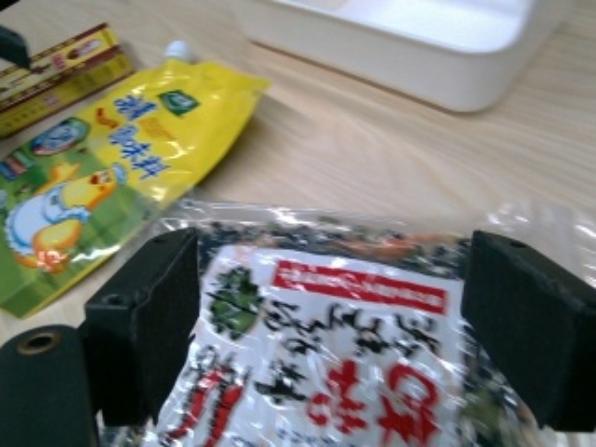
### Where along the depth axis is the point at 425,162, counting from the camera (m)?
0.233 m

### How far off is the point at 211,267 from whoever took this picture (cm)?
20.2 cm

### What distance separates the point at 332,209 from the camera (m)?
0.228 m

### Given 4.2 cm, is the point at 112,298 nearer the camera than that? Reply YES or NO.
NO

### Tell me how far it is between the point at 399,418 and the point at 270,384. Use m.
0.051 m

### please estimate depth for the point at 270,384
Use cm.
16.5 cm

